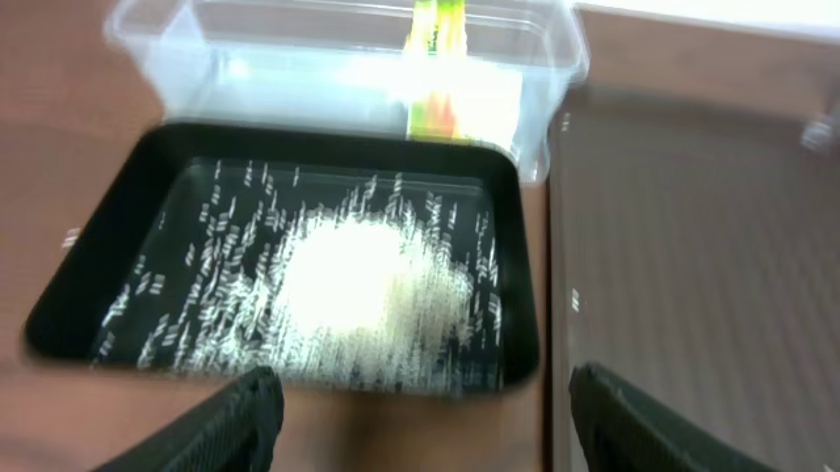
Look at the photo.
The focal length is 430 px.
Robot, is the brown tray at column 696, row 198 under 20 cm from your finger tips? Format: JSON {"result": false}
Work out how far the gripper fingertips are from the black tray at column 200, row 164. Give it in cm. Format: JSON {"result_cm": 31}
